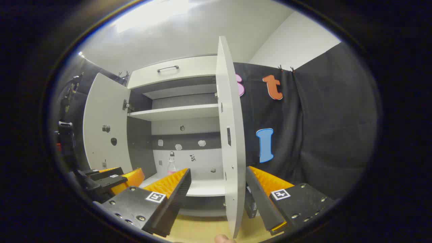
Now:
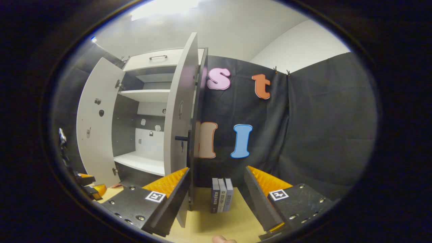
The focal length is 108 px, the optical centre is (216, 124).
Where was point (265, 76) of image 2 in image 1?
[274, 77]
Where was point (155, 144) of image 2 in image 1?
[178, 163]
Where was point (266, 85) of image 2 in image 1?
[277, 85]
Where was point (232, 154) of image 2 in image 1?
[259, 159]
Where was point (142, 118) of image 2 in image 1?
[158, 138]
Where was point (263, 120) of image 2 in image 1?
[280, 121]
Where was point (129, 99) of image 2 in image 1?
[140, 120]
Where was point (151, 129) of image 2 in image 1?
[170, 149]
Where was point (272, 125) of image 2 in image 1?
[290, 124]
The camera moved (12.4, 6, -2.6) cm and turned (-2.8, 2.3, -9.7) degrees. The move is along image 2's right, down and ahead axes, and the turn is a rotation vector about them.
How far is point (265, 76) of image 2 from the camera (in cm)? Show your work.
Match in image 1: (274, 77)
Lens distortion: too large to triangulate
Depth by eye: about 83.5 cm
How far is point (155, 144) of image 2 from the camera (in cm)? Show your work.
Match in image 1: (178, 163)
Lens distortion: too large to triangulate
Depth by eye: about 71.8 cm
